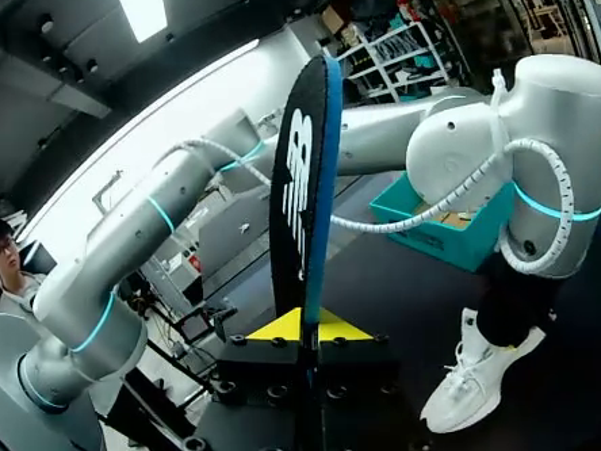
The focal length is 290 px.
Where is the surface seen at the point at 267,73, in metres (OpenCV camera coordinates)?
(-0.590, -2.584, 4.362)

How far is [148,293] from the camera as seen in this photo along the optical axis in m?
2.307

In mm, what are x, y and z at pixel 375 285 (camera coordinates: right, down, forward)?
(211, 170, 774)

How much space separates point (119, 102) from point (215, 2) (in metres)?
2.279

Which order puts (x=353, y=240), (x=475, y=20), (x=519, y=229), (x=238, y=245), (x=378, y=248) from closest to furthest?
(x=519, y=229), (x=378, y=248), (x=353, y=240), (x=238, y=245), (x=475, y=20)

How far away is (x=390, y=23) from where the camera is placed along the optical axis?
2.823m

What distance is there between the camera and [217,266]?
1.594 meters

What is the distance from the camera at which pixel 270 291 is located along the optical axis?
3.505ft

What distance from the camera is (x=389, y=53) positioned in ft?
10.831

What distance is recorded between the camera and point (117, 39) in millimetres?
2580

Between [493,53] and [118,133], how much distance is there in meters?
7.016

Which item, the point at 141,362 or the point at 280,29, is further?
the point at 280,29

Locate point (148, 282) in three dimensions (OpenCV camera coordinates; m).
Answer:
(-1.412, 0.547, 2.341)

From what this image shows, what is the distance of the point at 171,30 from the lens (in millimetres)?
3378

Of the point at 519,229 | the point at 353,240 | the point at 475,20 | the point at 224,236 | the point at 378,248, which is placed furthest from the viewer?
the point at 475,20

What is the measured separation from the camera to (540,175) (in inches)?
6.48

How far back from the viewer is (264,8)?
4021mm

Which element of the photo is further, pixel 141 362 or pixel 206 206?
pixel 206 206

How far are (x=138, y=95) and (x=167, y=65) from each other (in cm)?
68.8

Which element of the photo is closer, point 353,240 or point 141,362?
point 353,240

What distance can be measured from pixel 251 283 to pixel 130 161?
393.1 centimetres

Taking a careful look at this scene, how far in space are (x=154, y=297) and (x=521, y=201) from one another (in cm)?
275.5

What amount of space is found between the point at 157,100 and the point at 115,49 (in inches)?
48.45
